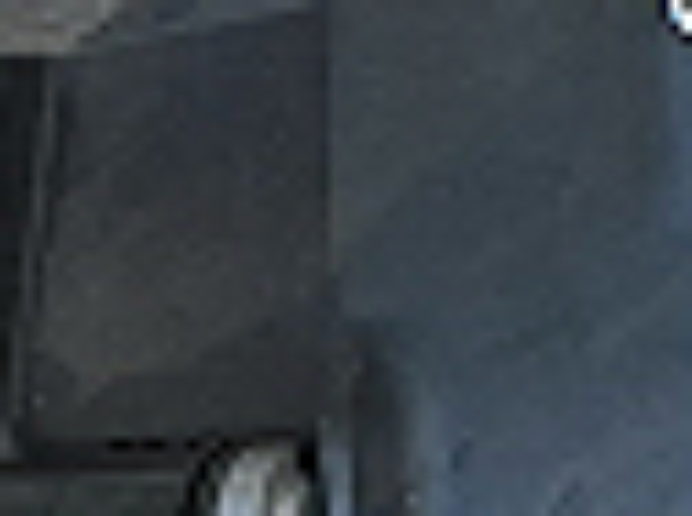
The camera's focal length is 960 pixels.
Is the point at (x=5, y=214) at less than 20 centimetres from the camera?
no

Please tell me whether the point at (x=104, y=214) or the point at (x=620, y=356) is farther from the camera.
the point at (x=104, y=214)

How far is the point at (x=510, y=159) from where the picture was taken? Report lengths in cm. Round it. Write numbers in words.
forty-three centimetres

